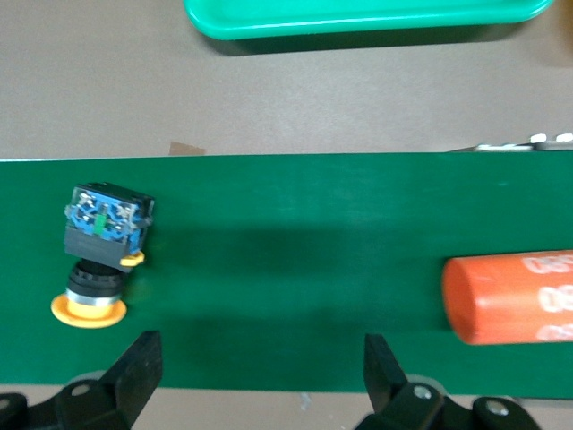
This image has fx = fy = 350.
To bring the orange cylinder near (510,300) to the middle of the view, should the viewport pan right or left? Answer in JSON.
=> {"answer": "right"}
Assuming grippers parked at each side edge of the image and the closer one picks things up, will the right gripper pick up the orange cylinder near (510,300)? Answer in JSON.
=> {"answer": "yes"}
